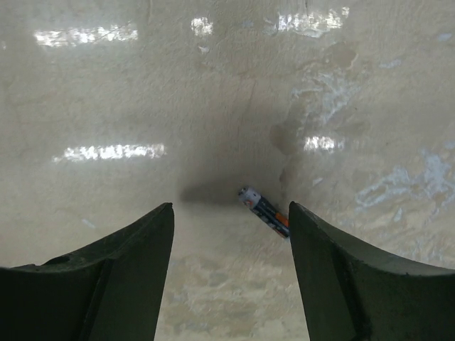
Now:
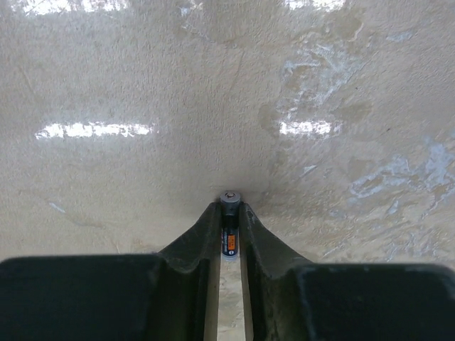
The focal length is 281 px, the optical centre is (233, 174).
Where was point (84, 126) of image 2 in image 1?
[115, 150]
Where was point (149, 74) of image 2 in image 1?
[174, 103]
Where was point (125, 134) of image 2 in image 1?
[151, 155]
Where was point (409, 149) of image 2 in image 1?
[408, 161]
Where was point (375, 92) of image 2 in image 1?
[372, 111]
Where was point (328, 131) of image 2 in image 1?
[332, 146]
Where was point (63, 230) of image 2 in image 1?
hidden
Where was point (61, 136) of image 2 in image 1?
[95, 159]
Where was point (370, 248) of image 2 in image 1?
hidden
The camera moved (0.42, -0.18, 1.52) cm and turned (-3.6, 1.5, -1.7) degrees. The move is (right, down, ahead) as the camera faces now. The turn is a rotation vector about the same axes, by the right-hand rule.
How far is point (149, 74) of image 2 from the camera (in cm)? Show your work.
Match in image 1: (174, 103)
Lens distortion: small
Corrected for the turn = (174, 103) rotated by (3.6, -1.5, 1.7) degrees = (168, 82)
Shift in x = 168 − 149 = 19 px
Pixels from centre = 168 − 233 = -65 px
Depth = (focal length × move right − pixels from centre × move ahead) ÷ shift = (281 × 0.42 − (-65) × 1.52) ÷ 19 = (118.02 − (-98.8)) ÷ 19 = 216.82 ÷ 19 = 11.4 cm
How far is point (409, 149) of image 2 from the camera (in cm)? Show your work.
Match in image 1: (408, 161)
Lens distortion: small
Corrected for the turn = (408, 161) rotated by (3.6, -1.5, 1.7) degrees = (399, 149)
Shift in x = 399 − 409 = -10 px
Pixels from centre = 399 − 233 = 166 px
Depth = (focal length × move right − pixels from centre × move ahead) ÷ shift = (281 × 0.42 − 166 × 1.52) ÷ (-10) = (118.02 − 252.32) ÷ (-10) = -134.3 ÷ (-10) = 13.4 cm
